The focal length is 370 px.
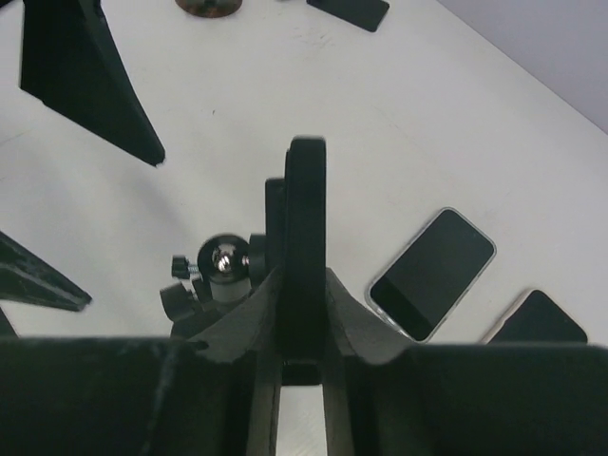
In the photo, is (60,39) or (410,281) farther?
(410,281)

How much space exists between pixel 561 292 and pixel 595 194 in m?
0.159

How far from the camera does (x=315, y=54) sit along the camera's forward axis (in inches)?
19.56

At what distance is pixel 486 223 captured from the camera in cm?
42.0

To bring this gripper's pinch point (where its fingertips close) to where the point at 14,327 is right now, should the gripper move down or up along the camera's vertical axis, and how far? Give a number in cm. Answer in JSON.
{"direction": "down", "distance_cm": 6.1}

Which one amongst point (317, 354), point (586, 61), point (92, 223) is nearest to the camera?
point (317, 354)

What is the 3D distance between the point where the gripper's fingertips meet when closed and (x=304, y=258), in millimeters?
33

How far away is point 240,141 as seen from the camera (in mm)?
419

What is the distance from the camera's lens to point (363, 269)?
14.72 inches

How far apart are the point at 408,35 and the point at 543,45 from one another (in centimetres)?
18.7

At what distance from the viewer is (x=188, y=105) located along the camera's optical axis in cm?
43.0

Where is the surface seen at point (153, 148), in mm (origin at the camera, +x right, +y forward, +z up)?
(-86, 209, 48)

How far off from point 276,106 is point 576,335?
406 mm

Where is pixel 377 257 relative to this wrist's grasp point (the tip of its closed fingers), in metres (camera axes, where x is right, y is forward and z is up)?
(0.076, 0.232, -0.008)

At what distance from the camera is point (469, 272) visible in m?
0.381

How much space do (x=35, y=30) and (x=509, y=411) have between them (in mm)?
220

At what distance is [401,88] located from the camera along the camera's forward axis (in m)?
0.493

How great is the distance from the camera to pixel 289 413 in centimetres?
30.9

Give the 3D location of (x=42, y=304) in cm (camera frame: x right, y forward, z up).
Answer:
(-10.7, 14.9, -2.9)

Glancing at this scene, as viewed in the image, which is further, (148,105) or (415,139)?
(415,139)

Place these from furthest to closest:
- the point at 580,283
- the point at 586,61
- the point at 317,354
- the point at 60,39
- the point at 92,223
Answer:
the point at 586,61 → the point at 580,283 → the point at 92,223 → the point at 60,39 → the point at 317,354

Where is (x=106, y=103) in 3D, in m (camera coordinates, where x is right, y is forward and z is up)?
(-0.102, 0.188, 0.067)

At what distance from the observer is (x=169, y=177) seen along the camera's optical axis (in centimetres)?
38.7

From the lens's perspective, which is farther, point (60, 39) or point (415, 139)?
point (415, 139)

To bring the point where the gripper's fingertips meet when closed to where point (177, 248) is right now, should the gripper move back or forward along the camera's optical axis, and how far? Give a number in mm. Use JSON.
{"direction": "forward", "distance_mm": 206}

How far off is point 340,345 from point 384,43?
0.547m

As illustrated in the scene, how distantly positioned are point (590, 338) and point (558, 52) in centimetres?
38.8
